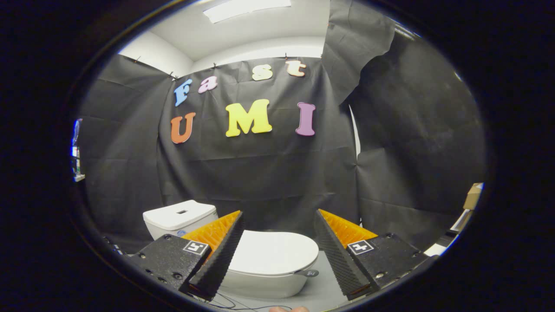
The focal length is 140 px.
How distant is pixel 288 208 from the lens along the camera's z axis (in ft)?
3.707

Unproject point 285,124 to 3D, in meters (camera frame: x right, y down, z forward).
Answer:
(0.033, -0.313, 1.098)

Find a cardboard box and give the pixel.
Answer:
(472,196)

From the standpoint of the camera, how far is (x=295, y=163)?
111.3cm

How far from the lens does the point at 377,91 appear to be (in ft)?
1.734

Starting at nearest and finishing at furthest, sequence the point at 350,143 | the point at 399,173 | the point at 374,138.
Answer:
the point at 399,173
the point at 374,138
the point at 350,143

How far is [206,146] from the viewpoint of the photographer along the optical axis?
1.124 metres

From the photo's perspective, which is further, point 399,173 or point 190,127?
point 190,127

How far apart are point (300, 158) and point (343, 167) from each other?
1.149 feet

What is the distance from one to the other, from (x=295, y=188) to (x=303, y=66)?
52.69 inches

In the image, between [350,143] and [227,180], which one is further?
[227,180]

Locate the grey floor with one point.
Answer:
[323,292]

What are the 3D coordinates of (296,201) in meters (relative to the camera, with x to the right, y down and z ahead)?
(0.130, 0.424, 1.126)

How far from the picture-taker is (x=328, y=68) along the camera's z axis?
95.5 cm

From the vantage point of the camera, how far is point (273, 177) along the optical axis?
44.08 inches

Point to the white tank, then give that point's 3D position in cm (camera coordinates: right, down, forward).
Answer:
(180, 217), at (-40.3, 27.3, 39.2)

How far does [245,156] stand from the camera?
111.6 centimetres

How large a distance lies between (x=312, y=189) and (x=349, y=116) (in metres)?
0.726

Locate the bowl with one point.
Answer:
(260,286)

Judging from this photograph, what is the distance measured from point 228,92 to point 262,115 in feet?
1.484

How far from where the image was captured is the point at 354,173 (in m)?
0.903
